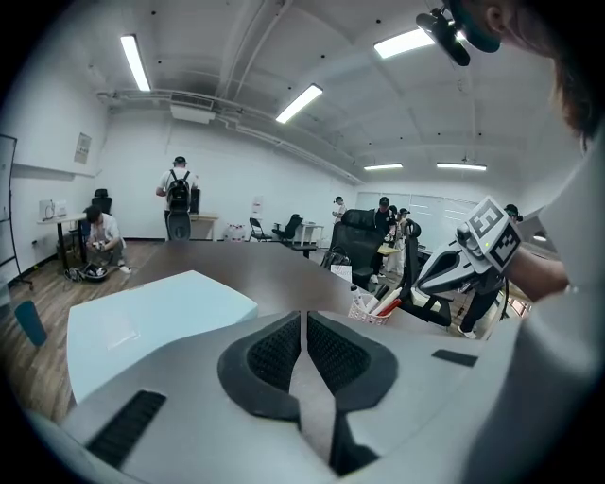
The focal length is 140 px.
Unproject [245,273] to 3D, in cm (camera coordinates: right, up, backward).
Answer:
(-22.7, -12.5, -52.9)

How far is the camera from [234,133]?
9.444 ft

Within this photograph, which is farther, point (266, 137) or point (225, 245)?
point (266, 137)

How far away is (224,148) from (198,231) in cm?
208.3

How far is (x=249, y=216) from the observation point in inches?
140.96

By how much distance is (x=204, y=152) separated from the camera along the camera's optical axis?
2.62 metres

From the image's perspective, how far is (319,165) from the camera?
4.57 metres

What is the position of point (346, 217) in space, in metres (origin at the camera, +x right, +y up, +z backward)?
(0.425, 0.238, -1.365)

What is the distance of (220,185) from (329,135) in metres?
3.54

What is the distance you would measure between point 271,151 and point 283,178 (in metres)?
0.82

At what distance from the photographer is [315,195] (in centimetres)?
469.1

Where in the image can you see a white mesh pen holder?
[370, 310]

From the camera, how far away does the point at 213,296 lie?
261mm

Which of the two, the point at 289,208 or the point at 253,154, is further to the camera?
the point at 289,208

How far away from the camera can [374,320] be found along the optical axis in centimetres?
23.5

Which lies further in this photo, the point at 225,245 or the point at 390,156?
the point at 390,156

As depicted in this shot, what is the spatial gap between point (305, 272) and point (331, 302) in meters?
0.24

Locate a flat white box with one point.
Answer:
(141, 321)

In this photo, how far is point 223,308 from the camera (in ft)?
0.77
